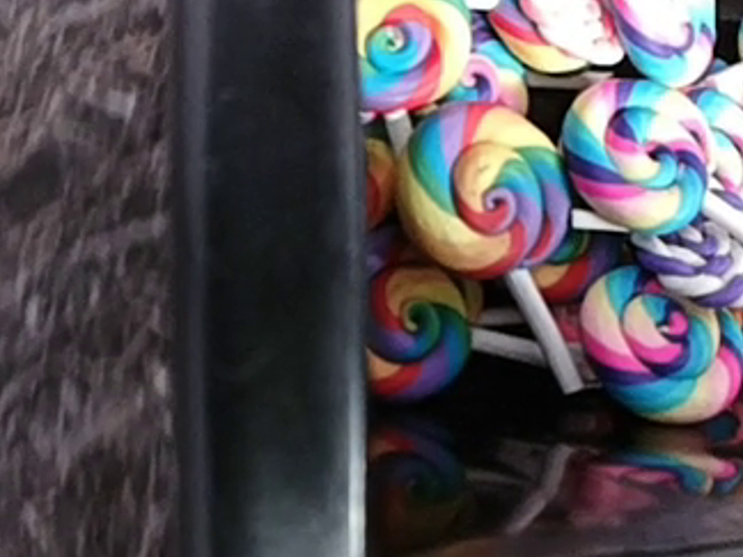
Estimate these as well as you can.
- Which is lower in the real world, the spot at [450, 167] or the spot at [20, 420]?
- The spot at [20, 420]
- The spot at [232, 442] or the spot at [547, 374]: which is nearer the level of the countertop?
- The spot at [547, 374]
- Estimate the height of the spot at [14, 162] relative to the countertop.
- 0.0 cm
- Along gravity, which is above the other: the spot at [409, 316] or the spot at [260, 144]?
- The spot at [260, 144]
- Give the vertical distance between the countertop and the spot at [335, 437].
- 7.4 cm
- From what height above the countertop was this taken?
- 11.9 cm
